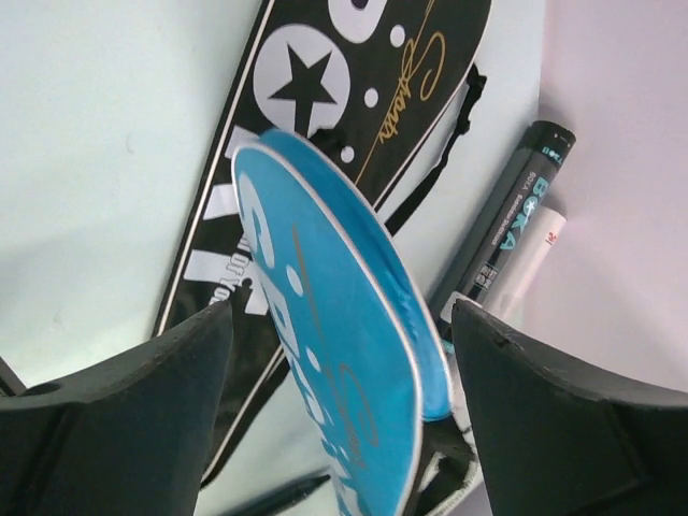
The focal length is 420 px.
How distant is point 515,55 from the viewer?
1.801ft

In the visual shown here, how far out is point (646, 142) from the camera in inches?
20.91

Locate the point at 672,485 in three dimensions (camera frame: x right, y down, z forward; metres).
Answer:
(0.042, 0.029, 0.054)

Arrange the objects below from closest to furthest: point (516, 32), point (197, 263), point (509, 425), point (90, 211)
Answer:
point (509, 425)
point (90, 211)
point (197, 263)
point (516, 32)

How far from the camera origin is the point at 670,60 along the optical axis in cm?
47.8

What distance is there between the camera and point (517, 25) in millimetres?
530

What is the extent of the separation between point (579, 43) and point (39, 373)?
2.335 feet

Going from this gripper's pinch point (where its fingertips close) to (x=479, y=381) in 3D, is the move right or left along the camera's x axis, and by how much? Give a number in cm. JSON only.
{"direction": "right", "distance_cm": 4.0}

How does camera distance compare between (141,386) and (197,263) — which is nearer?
(141,386)

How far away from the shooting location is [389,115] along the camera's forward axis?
1.491ft

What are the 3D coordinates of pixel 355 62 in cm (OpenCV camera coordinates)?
(0.7, -19.3, 40.7)

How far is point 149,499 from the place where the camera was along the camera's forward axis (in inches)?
3.40

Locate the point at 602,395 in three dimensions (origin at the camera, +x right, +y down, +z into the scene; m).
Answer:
(0.042, 0.022, 0.069)

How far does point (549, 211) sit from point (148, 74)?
1.880 feet

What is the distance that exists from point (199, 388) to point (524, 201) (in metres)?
0.557

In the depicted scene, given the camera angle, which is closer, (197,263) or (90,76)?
(90,76)

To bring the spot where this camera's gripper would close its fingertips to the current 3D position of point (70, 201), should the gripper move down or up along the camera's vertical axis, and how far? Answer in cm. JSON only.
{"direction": "up", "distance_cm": 6.4}

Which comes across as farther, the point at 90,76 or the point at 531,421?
the point at 90,76

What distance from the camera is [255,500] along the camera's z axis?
56.8 centimetres

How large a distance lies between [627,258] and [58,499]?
71.8cm

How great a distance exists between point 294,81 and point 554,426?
366mm

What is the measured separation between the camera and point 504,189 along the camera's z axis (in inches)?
23.61

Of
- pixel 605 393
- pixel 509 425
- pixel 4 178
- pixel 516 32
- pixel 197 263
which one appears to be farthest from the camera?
pixel 516 32

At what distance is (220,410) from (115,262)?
0.199 meters

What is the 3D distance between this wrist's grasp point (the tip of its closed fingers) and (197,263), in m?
0.275

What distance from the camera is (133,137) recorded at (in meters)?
0.330

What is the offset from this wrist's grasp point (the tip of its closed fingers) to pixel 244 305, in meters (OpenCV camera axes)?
(-0.105, 0.028, 0.286)
